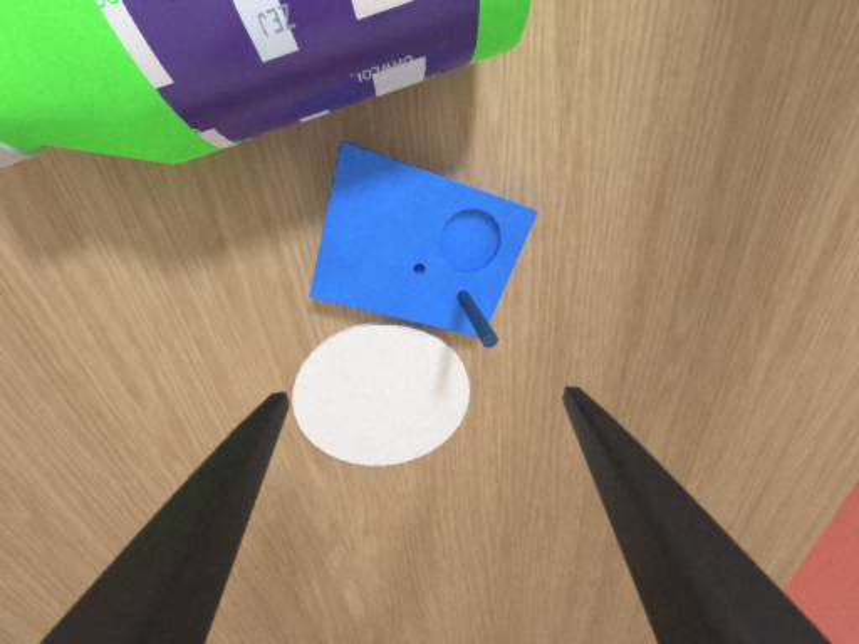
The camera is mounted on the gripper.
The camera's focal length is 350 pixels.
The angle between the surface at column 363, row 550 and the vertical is 90°.
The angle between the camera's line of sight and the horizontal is 62°.
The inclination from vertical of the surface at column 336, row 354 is 90°.
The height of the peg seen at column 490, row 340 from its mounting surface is 45 millimetres.
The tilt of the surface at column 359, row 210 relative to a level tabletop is 0°.
